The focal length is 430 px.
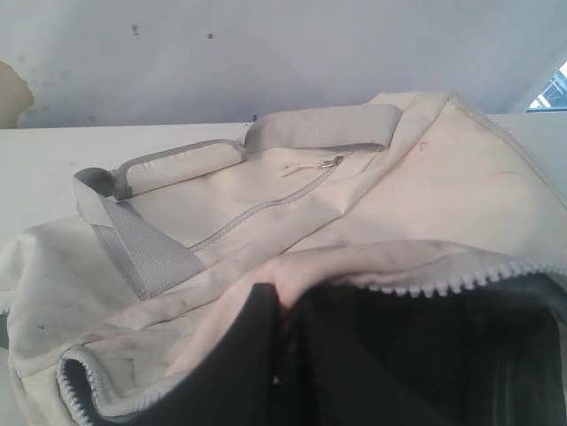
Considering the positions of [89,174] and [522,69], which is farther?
[522,69]

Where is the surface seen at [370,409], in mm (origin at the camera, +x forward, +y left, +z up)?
(64, -13, -31)

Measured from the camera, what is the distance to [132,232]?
0.299m

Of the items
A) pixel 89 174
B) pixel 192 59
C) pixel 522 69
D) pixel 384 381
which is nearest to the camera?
pixel 384 381

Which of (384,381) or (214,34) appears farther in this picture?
(214,34)

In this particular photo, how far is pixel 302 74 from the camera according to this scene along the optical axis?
0.524 meters

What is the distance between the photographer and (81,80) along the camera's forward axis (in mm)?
442

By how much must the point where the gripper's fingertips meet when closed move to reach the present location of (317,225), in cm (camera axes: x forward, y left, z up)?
(25.9, -2.9, 0.4)

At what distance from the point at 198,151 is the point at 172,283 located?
153 mm

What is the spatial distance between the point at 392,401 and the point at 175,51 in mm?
438

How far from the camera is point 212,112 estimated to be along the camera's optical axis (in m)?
0.528

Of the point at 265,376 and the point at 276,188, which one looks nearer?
the point at 265,376

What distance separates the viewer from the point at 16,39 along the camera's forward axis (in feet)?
1.279

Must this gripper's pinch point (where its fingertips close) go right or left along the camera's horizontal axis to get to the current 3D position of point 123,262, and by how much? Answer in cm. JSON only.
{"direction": "left", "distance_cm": 11.0}

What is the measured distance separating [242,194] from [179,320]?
0.454 ft

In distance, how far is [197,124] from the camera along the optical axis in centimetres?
49.3

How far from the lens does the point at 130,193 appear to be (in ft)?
1.239

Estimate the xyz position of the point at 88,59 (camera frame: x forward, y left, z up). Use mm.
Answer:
(426, 188, 130)

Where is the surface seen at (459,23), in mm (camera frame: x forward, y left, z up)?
(532, -214, 205)

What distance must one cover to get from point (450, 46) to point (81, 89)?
440mm

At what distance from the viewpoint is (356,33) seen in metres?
0.499

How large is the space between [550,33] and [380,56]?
252mm

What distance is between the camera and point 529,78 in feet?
2.182

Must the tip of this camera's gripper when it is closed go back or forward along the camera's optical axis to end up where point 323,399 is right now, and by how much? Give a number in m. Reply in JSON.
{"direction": "back", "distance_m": 0.053}

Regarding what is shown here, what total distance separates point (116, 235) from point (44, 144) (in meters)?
0.177

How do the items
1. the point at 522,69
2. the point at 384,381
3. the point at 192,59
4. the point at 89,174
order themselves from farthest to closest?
the point at 522,69 → the point at 192,59 → the point at 89,174 → the point at 384,381

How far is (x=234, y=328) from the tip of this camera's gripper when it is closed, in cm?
3.2
